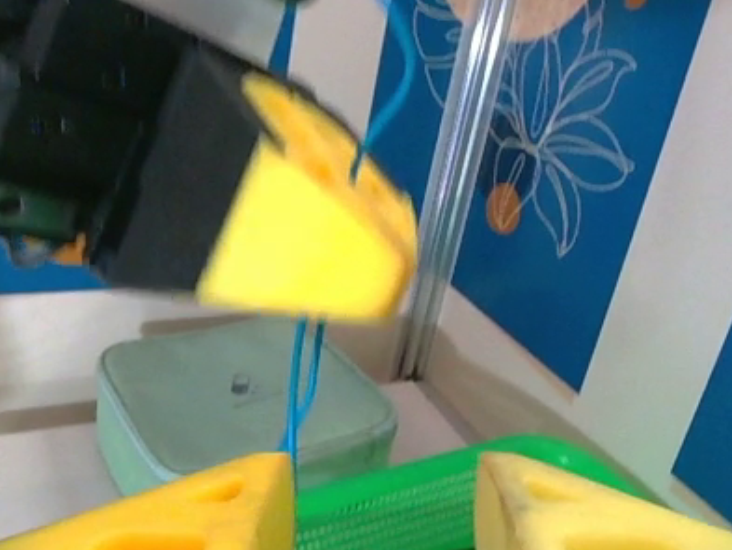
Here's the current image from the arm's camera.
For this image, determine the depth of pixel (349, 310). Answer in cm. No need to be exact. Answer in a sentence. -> Pixel (349, 310) has a depth from the camera of 15 centimeters.
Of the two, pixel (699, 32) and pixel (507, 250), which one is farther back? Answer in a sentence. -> Depth comparison of pixel (699, 32) and pixel (507, 250): the farther is pixel (507, 250).
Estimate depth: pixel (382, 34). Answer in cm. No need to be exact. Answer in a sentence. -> The range from the camera to pixel (382, 34) is 80 centimeters.
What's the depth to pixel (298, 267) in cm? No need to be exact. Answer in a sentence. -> Pixel (298, 267) is at a depth of 15 centimeters.
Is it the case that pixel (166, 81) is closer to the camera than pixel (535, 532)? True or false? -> false
